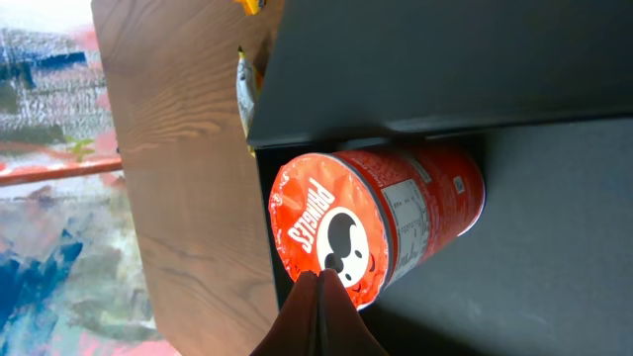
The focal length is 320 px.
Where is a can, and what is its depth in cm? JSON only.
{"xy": [370, 207], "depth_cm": 12.1}
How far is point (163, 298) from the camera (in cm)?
70.5
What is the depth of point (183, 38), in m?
0.42
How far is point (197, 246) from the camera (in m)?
0.51
